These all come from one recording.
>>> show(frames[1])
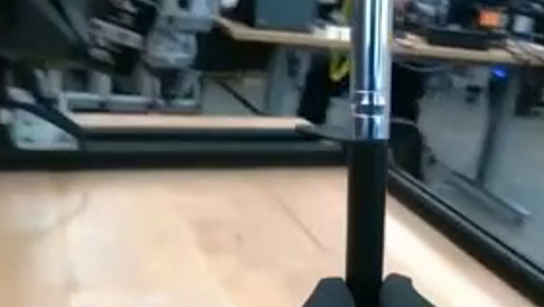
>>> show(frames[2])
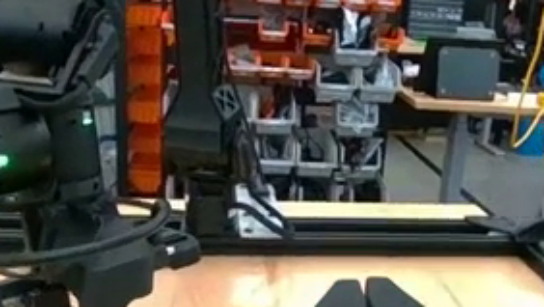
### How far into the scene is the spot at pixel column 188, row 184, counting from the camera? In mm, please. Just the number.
680

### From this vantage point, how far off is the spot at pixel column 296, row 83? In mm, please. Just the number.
2211

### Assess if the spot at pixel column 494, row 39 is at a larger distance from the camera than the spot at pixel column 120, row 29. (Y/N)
Y

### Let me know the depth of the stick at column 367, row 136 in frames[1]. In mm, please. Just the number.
95

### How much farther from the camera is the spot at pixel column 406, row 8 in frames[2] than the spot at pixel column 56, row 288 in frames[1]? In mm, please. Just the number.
1955

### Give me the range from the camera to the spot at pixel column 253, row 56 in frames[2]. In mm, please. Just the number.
2219

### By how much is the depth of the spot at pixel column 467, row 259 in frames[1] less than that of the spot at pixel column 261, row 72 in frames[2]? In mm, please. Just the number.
1711

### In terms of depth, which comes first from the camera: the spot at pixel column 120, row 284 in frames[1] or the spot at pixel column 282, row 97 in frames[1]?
spot at pixel column 120, row 284 in frames[1]

